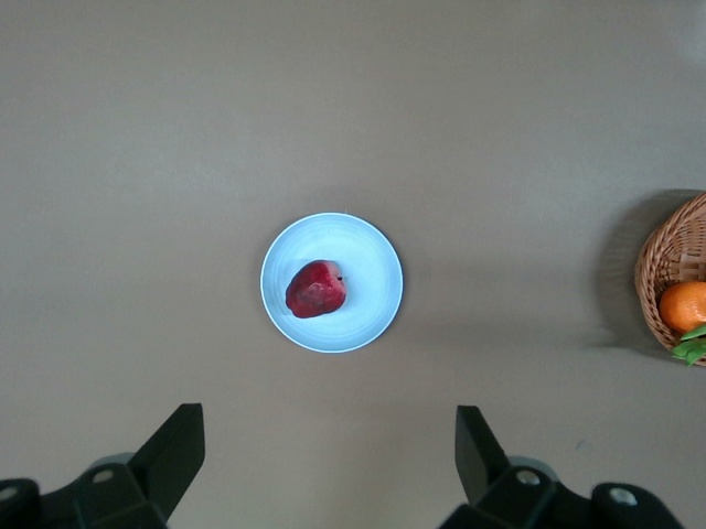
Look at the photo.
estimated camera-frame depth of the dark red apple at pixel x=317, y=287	56 centimetres
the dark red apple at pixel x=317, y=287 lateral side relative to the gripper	Left
